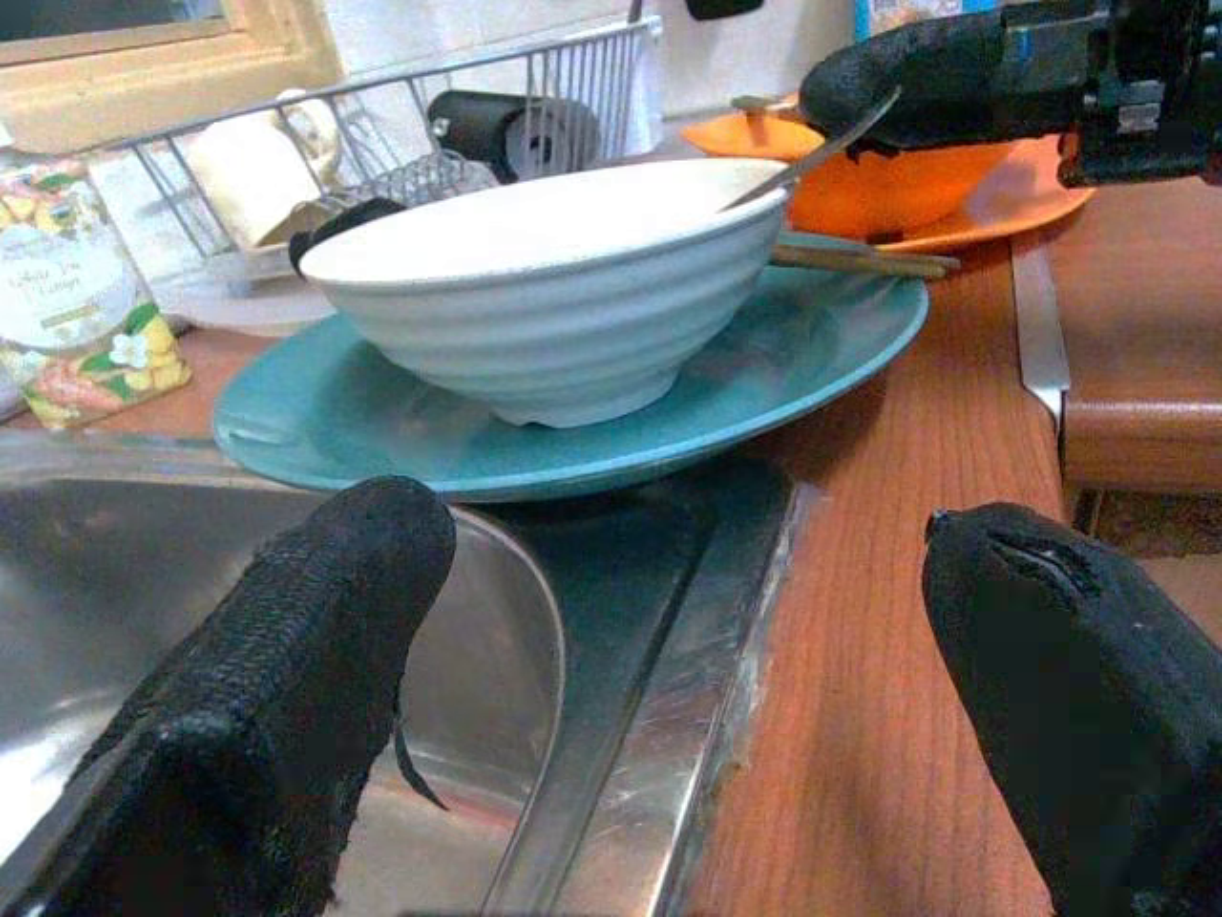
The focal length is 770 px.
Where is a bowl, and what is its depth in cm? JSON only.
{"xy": [554, 285], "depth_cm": 18.7}
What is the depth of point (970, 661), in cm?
8.8
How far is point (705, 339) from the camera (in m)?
0.234
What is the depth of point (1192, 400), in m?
0.232
